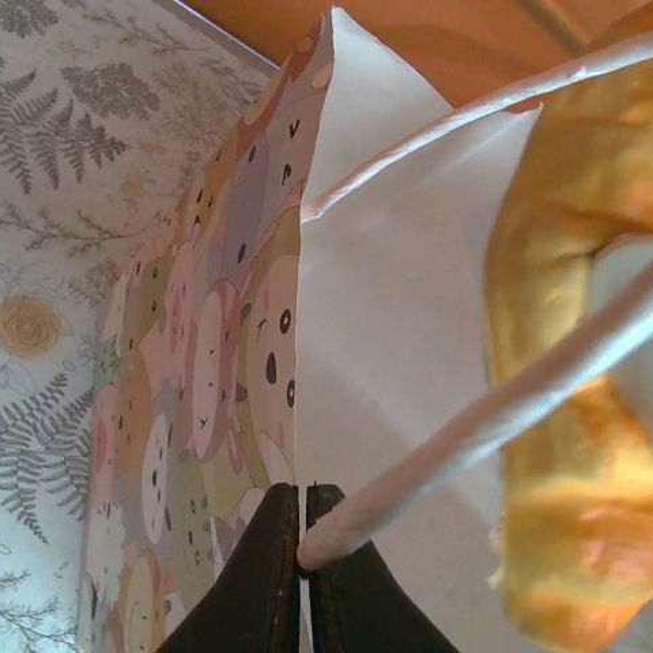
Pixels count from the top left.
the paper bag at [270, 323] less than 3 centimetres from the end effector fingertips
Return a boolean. False
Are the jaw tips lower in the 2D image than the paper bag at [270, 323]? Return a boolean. True
